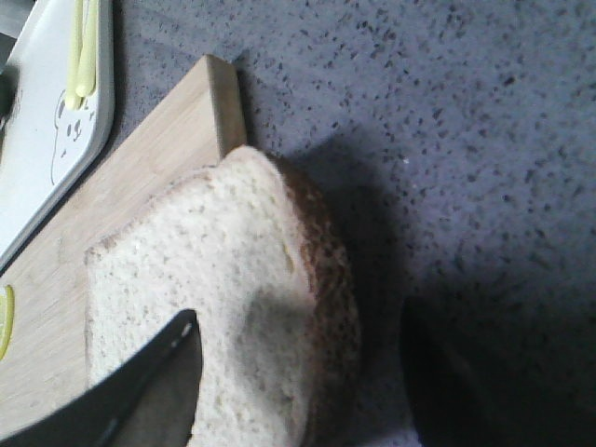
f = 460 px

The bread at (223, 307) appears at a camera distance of 5 in.
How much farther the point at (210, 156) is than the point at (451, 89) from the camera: 2 in.
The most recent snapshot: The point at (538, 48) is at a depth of 5 in.
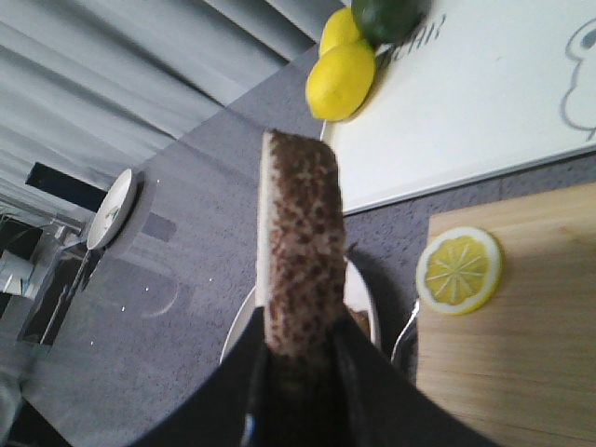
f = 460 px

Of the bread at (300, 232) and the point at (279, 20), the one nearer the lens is the bread at (300, 232).
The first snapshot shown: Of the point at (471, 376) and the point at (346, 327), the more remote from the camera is the point at (346, 327).
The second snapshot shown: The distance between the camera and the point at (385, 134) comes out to 17 in.
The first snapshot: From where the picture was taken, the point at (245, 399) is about 5 in away.
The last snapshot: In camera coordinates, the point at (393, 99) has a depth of 18 in.
